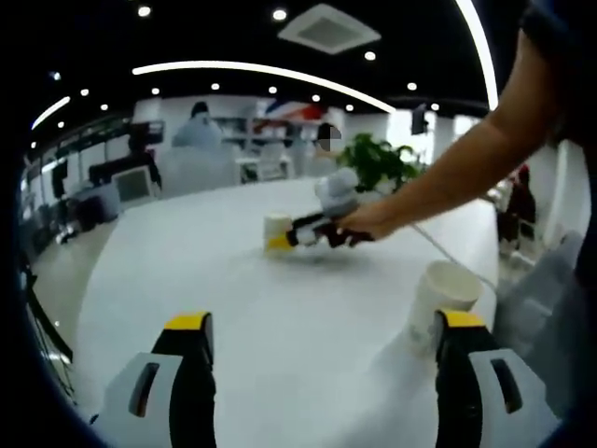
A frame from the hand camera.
depth reading for pixel column 326, row 206 (metres) = 0.339
pixel column 359, row 210 depth (from camera) (metres) = 0.341
nearer to lens (pixel column 158, row 153 / pixel column 230, row 301) = pixel column 230, row 301
pixel column 230, row 313 z-depth (metres) = 0.249
range delta pixel column 315, row 263 minus pixel column 222, row 377 (metres) = 0.236
Euclidean distance pixel column 359, row 210 to pixel column 158, row 153 (metres) = 3.137
